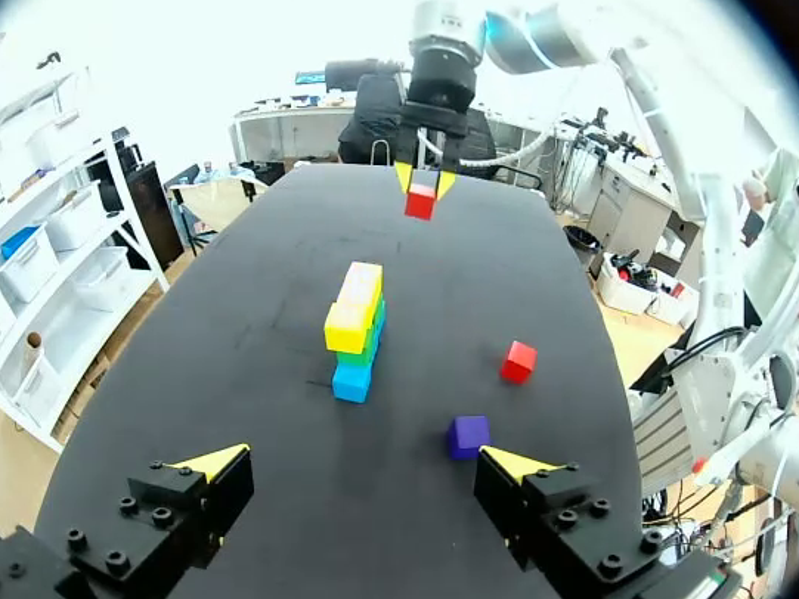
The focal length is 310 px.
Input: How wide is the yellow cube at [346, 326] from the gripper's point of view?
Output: 3.2cm
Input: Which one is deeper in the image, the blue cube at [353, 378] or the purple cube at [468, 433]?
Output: the blue cube
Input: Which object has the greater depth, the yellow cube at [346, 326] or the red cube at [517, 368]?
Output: the red cube
